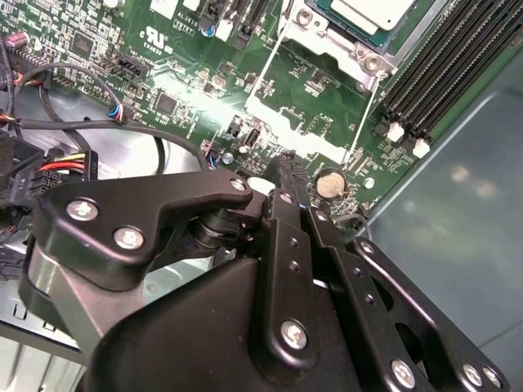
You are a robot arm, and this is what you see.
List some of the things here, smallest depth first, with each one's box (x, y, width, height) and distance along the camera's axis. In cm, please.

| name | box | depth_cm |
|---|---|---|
| black cable | [14, 62, 108, 43] | 19.4 |
| green motherboard | [0, 0, 519, 216] | 19.9 |
| black cable | [38, 84, 54, 67] | 20.5 |
| black cable | [154, 137, 12, 38] | 23.6 |
| black cable | [333, 213, 40, 28] | 23.8 |

